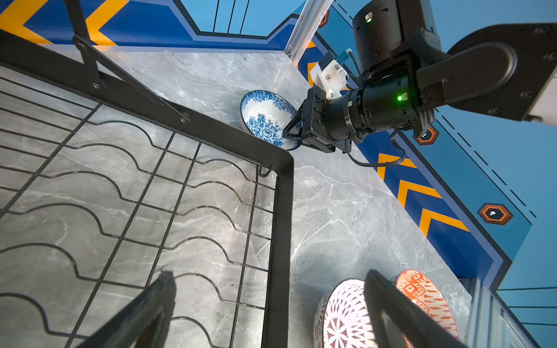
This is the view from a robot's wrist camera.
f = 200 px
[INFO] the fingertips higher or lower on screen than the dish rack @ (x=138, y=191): lower
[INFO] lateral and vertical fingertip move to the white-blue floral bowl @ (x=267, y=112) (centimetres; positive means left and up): [+0.2, +1.4]
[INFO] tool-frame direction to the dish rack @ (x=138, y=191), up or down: down
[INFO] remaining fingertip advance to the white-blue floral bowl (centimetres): 31.5
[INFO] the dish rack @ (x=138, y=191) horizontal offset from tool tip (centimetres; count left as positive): +15.5
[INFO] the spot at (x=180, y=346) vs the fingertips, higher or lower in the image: lower
